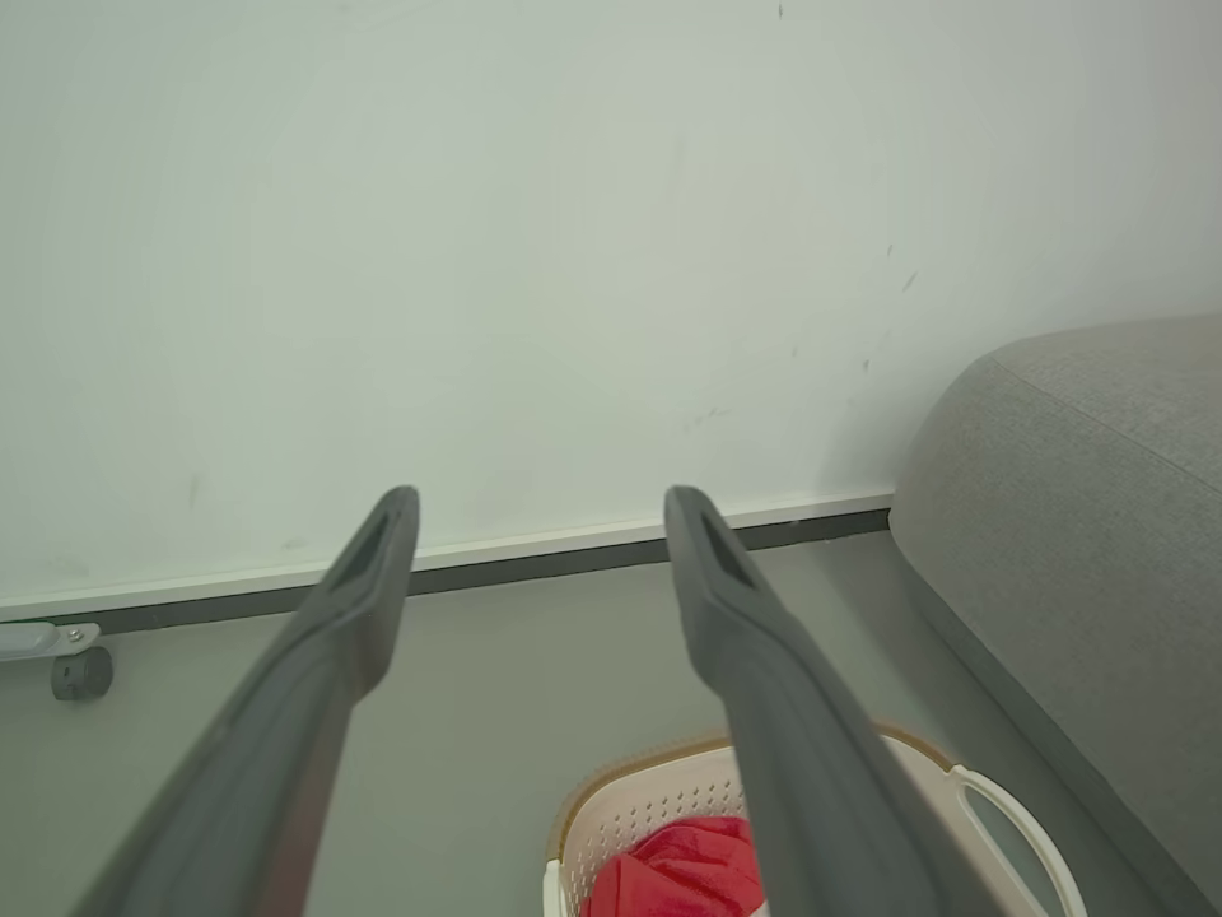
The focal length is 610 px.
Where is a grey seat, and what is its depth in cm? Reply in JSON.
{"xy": [1122, 507], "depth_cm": 42.3}
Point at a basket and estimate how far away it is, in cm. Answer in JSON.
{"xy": [668, 785], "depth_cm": 45.2}
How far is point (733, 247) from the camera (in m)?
0.61
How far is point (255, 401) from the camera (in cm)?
62.0
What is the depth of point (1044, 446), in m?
0.48
